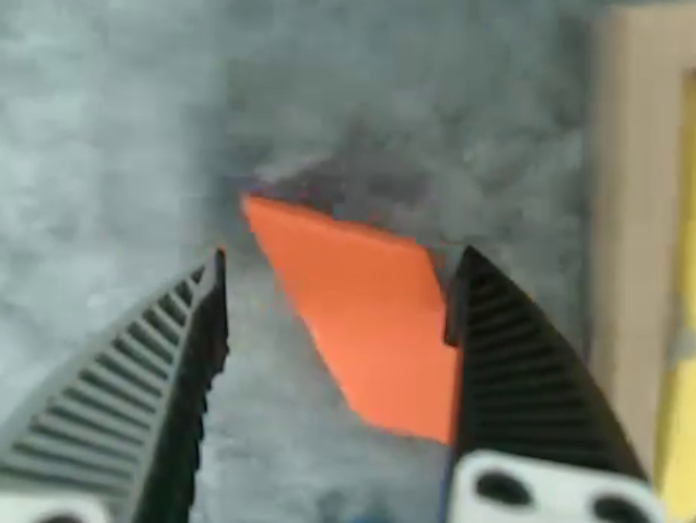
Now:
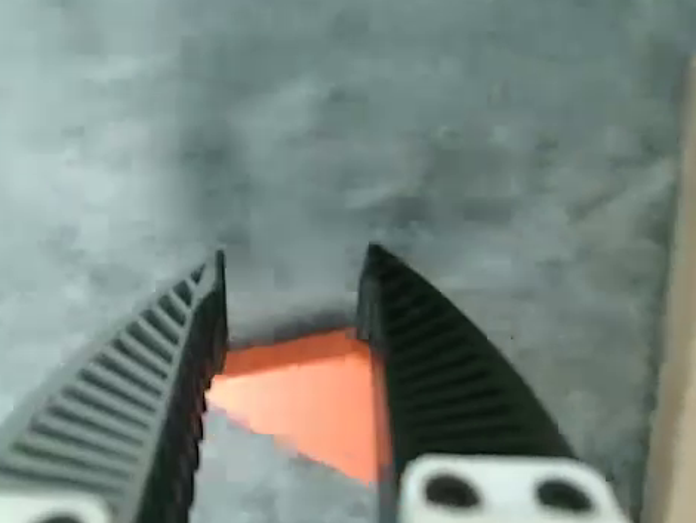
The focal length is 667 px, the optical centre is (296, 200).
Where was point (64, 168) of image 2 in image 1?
out of view
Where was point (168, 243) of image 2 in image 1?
[83, 228]
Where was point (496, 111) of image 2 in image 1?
[405, 87]
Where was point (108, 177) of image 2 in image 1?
[19, 160]
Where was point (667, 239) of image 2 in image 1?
[586, 214]
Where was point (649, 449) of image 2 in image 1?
hidden
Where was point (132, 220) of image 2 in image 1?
[46, 204]
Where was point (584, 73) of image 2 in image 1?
[489, 47]
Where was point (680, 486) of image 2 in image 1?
hidden
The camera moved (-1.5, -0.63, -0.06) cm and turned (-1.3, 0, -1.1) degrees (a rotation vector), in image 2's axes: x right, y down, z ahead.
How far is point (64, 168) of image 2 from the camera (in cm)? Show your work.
Same point in image 1: out of view, so can't triangulate
Depth by eye ≈ 11.5 cm
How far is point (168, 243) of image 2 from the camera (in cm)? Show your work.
Same point in image 1: (83, 228)
Lens distortion: small
With the camera's turn undone = (83, 228) rotated by (1.3, 0, 1.1) degrees = (83, 209)
Disparity in x = 83 − 168 = -85 px
Pixels from centre = 83 − 296 = -213 px
Depth = (focal length × move right − pixels from centre × move ahead) ÷ disparity = (667 × (-1.5) − (-213) × (-0.06)) ÷ (-85) = (-1000.5 − 12.78) ÷ (-85) = -1013.28 ÷ (-85) = 11.9 cm
